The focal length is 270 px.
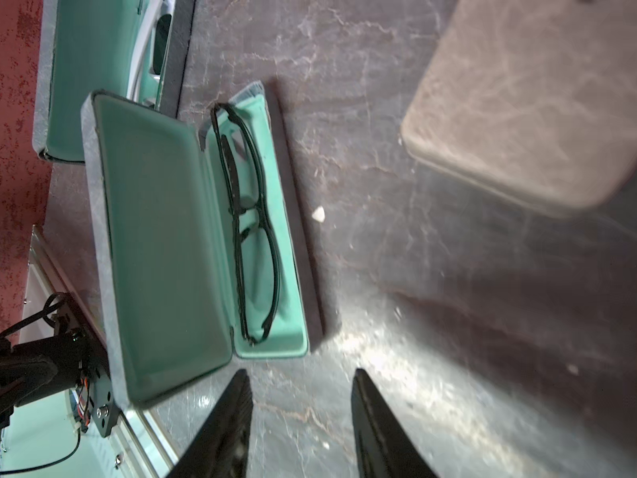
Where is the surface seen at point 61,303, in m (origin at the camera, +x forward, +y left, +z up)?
(0.360, 0.371, -0.086)

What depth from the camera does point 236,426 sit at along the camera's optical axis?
0.081 meters

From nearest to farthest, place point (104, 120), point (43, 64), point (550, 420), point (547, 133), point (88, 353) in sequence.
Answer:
point (547, 133) → point (550, 420) → point (104, 120) → point (43, 64) → point (88, 353)

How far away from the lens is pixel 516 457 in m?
0.119

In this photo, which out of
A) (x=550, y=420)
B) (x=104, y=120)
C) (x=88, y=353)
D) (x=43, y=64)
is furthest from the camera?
(x=88, y=353)

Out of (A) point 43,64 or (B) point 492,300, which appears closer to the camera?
(B) point 492,300

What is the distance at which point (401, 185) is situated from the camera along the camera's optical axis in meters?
0.141

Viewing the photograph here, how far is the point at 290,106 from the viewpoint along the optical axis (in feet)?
0.577

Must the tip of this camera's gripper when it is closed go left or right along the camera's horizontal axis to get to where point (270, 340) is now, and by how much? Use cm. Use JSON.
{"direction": "left", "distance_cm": 2.6}

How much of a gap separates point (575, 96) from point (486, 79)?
0.94 inches

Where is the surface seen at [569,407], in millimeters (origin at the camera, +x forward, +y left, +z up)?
(111, -96, -60)

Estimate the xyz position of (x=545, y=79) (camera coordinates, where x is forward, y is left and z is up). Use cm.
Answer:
(8.6, -6.9, 4.6)

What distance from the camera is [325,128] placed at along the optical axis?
0.163 m

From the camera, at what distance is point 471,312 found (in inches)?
4.99

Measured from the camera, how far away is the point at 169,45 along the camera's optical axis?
217mm

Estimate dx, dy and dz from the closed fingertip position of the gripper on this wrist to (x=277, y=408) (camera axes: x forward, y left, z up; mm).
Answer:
(86, 22, -57)

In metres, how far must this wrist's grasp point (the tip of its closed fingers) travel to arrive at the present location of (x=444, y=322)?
0.076

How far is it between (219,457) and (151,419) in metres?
0.267

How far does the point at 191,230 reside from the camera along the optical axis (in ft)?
0.577

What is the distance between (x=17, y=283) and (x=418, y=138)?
743 mm

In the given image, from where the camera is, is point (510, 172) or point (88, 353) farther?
point (88, 353)

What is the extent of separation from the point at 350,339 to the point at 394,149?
100mm

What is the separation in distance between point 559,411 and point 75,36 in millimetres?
375

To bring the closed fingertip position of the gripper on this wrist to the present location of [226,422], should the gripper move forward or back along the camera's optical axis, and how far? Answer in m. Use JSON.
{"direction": "back", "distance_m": 0.023}

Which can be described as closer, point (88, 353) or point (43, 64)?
point (43, 64)

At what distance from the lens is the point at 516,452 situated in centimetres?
11.9
